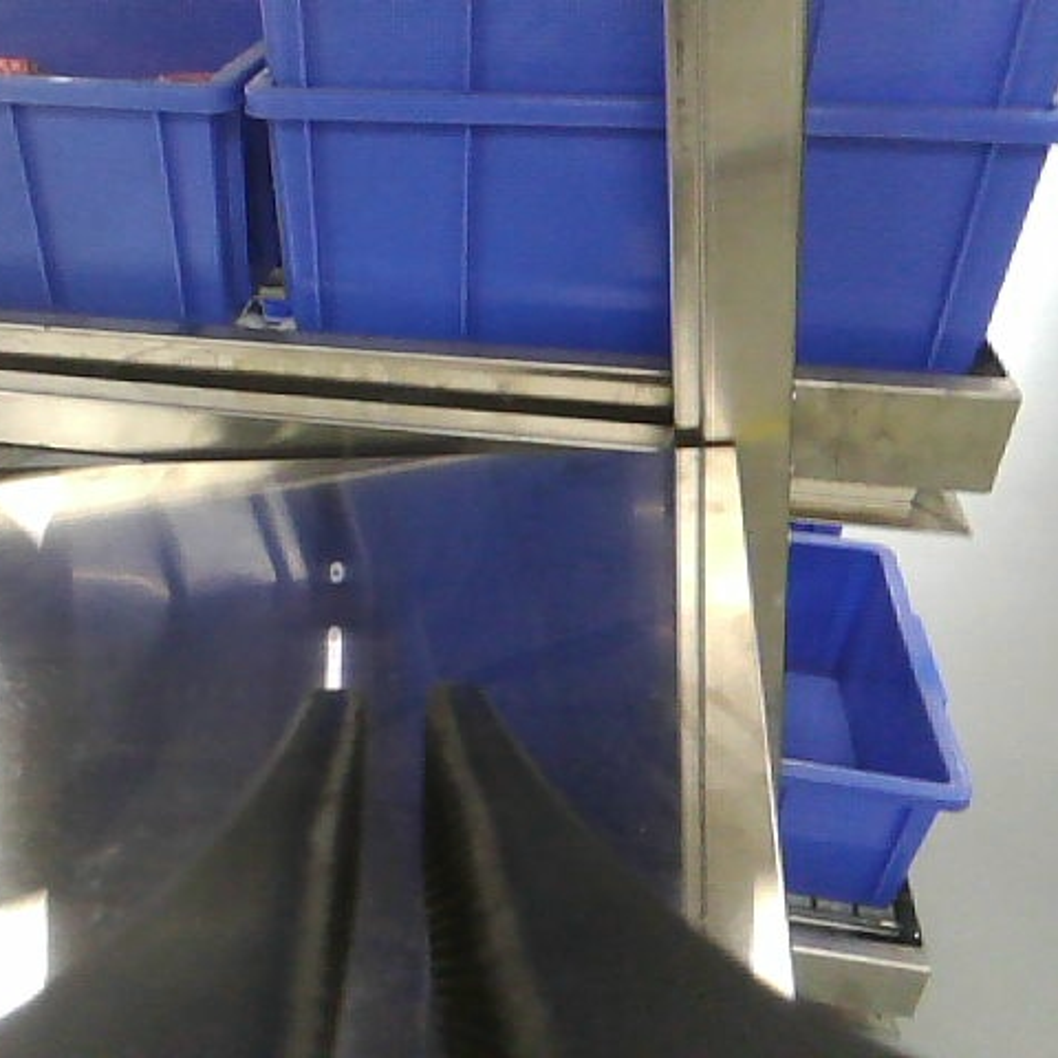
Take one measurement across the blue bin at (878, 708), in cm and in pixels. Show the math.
Real size ≈ 37.6 cm
Endpoints: (871, 904), (884, 550)
Size in pixels = √((884 − 871)² + (904 − 550)²) = 354 px
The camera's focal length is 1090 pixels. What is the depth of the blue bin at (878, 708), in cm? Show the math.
Distance = focal length × real size ÷ size in pixels = 1090 × 37.6 ÷ 354 = 115.8 cm
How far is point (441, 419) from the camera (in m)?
0.691
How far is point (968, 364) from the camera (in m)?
0.676
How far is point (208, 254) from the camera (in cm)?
74.7
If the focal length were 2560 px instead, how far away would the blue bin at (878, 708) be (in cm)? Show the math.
Distance = focal length × real size ÷ size in pixels = 2560 × 37.6 ÷ 354 = 271.9 cm
